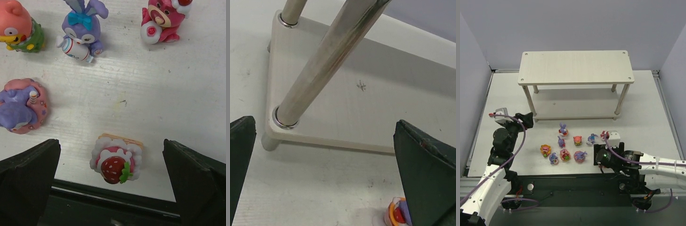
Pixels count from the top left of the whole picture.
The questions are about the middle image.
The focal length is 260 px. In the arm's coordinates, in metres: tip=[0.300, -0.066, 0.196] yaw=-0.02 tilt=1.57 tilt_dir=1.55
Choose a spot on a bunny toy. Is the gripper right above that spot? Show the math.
Bunny toy: pixel (398, 219)
Spot straight below the gripper: (251, 204)
Offset right in the image ≈ 0.160 m
Offset up in the image ≈ -0.005 m
Image right, in the arm's axes = (cos(yaw), sin(yaw)) = (cos(-0.02), sin(-0.02)) = (1.000, -0.020)
Image up, in the arm's axes = (-sin(yaw), cos(yaw)) = (0.020, 1.000)
Move = offset right × image right + offset up × image up = 0.160 × (1.000, -0.020) + (-0.005) × (0.020, 1.000) = (0.160, -0.008) m
Target = tip + move = (0.300, -0.066) + (0.160, -0.008) = (0.460, -0.074) m
Length of the move = √(0.160² + (-0.008)²) = 0.160 m
Lined up (within 0.02 m)? 0.160 ≥ 0.02, so no
